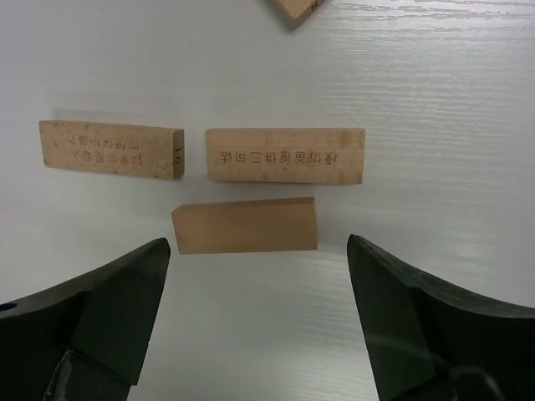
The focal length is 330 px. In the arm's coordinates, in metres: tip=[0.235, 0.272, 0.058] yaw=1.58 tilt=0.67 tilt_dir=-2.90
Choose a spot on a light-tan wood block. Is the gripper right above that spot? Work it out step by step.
Light-tan wood block: at (138, 150)
Where the gripper would land: (266, 232)
Error right in the picture ≈ -0.065 m
Error up in the picture ≈ 0.041 m
Picture right, in the arm's axes = (cos(yaw), sin(yaw)) = (cos(1.58), sin(1.58)) = (-0.009, 1.000)
Picture up, in the arm's axes = (-sin(yaw), cos(yaw)) = (-1.000, -0.009)
Move = error right × picture right + error up × picture up = -0.065 × (-0.009, 1.000) + 0.041 × (-1.000, -0.009) = (-0.040, -0.065) m
Target = tip + move = (0.235, 0.272) + (-0.040, -0.065) = (0.195, 0.207) m
Length of the move = √((-0.040)² + (-0.065)²) = 0.076 m
Lined up (within 0.02 m)? 0.076 ≥ 0.02, so no
